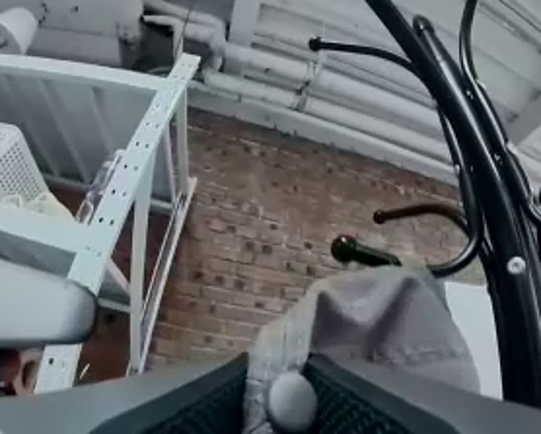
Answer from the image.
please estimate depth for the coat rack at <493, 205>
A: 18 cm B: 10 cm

A: 18 cm

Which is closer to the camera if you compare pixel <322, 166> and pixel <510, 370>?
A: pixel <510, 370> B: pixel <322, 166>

A: pixel <510, 370>

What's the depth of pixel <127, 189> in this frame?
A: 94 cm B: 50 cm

B: 50 cm

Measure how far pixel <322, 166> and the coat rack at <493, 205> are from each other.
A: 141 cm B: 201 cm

A: 141 cm

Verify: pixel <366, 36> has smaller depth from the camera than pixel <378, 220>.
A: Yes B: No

B: No

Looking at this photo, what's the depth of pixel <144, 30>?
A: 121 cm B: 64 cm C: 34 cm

A: 121 cm

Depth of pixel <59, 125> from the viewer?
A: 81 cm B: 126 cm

A: 81 cm

